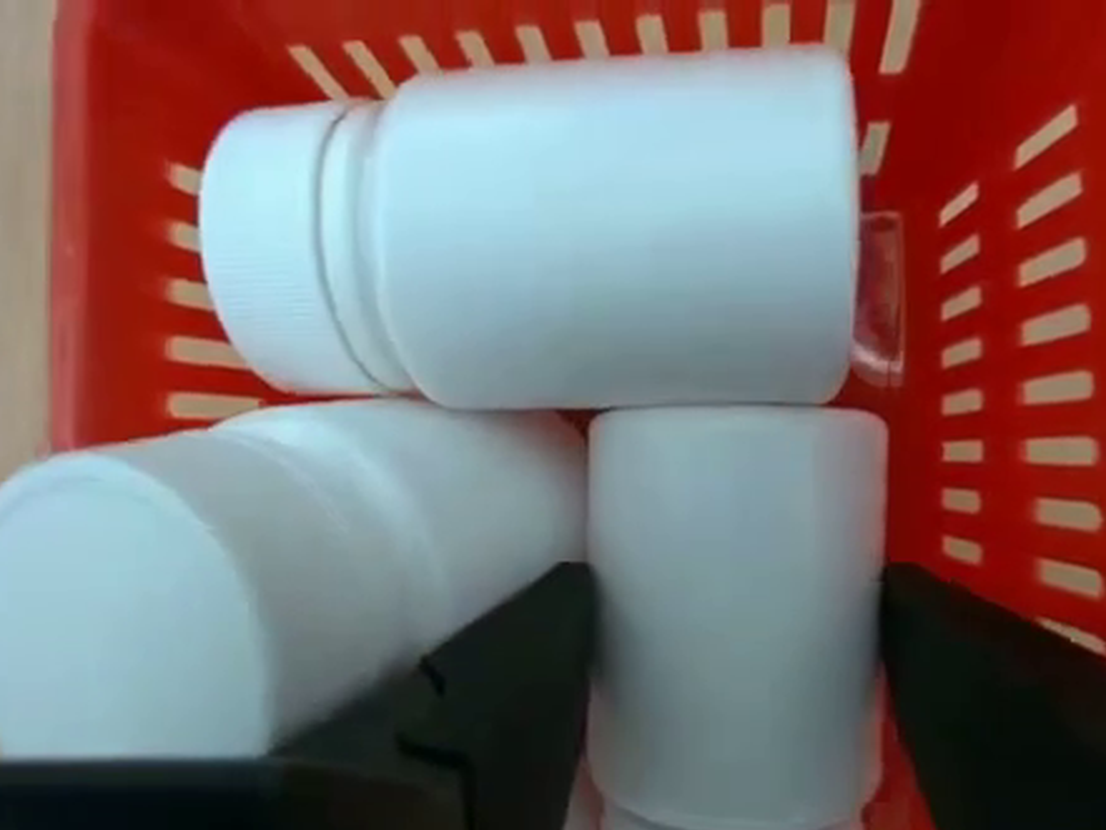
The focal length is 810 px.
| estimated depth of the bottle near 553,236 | 3 inches |
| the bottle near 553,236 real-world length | 3 inches |
